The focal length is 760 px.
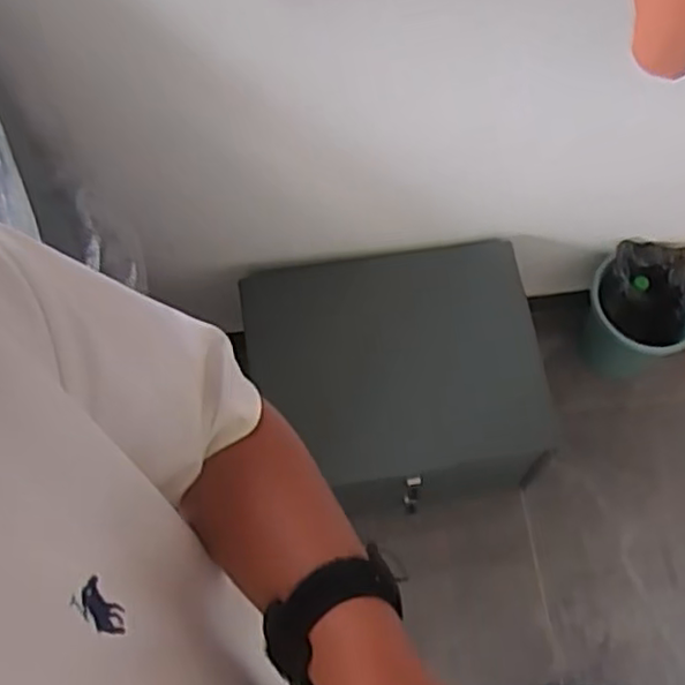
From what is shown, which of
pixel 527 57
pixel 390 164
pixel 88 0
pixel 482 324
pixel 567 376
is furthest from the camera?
pixel 567 376

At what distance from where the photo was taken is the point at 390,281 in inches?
55.88

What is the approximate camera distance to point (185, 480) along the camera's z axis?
38.4 cm

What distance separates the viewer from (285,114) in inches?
40.71

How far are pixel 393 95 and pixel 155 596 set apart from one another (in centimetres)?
85.3

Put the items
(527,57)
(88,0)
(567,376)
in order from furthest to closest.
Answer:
(567,376) → (527,57) → (88,0)

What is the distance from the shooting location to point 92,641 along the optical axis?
0.27 metres

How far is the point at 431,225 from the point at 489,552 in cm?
72.3

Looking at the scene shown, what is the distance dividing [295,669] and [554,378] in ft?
4.74

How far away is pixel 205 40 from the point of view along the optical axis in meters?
0.91

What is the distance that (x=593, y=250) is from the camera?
1.45m

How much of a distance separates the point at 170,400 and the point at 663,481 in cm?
145.3

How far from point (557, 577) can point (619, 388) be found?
1.434 ft

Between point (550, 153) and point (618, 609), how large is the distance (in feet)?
2.99

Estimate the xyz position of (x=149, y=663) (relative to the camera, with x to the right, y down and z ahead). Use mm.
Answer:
(-76, 127, 302)

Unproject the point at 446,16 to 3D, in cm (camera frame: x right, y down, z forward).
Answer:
(12.8, -39.2, 92.1)

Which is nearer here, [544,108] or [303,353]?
[544,108]

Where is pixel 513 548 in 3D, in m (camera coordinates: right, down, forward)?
(0.367, 0.439, 1.572)

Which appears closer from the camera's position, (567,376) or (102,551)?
(102,551)

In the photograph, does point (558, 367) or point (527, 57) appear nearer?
point (527, 57)

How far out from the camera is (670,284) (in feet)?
4.80

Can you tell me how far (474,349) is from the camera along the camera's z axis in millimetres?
1473
